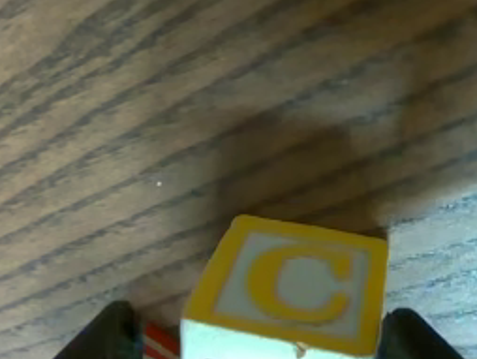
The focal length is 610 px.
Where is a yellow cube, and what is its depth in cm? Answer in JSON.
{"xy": [284, 307], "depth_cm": 9.3}
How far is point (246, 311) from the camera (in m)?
0.092
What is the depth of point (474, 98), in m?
0.098
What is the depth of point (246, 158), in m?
0.113
